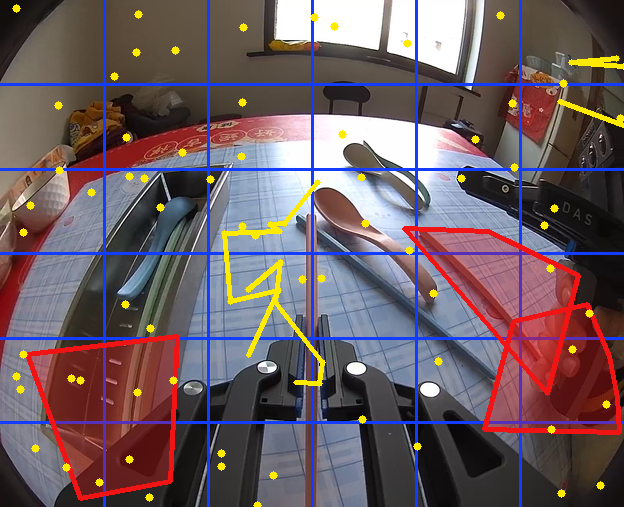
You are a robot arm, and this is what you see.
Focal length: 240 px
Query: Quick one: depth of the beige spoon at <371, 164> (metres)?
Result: Approximately 0.305 m.
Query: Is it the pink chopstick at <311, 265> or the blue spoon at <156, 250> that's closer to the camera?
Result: The pink chopstick.
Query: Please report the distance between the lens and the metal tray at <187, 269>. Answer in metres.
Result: Approximately 0.142 m.
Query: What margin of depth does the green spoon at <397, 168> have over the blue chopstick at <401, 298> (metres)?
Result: Approximately 0.126 m.
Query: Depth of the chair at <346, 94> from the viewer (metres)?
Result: Approximately 1.018 m.
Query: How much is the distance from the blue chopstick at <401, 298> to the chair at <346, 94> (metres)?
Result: Approximately 1.228 m.
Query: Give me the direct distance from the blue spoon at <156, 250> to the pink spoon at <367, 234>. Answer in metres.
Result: Approximately 0.191 m.
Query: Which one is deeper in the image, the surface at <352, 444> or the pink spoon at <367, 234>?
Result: The pink spoon at <367, 234>.
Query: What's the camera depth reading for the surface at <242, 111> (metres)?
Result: Approximately 1.042 m.
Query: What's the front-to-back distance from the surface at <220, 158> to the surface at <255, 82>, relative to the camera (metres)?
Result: Approximately 0.614 m.
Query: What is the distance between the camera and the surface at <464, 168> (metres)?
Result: Approximately 0.139 m.
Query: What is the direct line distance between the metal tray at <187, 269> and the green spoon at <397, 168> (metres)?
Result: Approximately 0.286 m.
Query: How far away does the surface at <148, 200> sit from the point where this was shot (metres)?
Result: Approximately 0.207 m.
